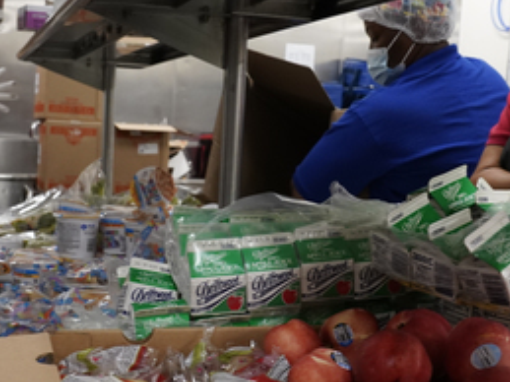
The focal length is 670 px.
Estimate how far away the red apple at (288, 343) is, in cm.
106.3
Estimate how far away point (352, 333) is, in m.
1.10
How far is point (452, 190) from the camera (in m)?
1.00
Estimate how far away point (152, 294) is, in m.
1.19
